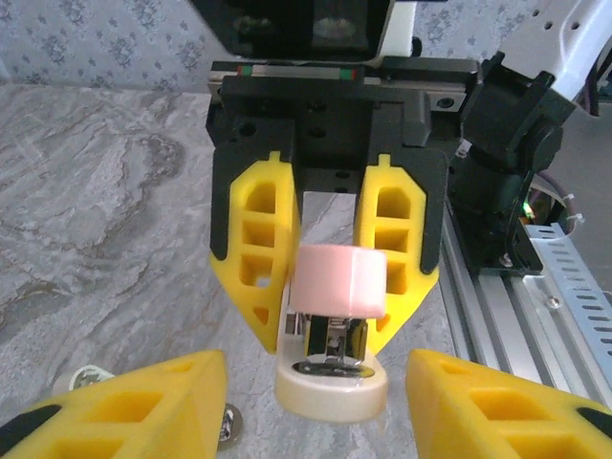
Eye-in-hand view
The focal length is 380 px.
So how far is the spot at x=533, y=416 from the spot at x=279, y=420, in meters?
0.221
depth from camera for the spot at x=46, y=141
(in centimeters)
48.7
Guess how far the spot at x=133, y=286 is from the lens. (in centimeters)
32.8
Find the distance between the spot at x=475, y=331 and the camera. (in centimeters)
31.0
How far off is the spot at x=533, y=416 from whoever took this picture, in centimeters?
6.5
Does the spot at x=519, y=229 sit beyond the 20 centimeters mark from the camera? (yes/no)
Yes.
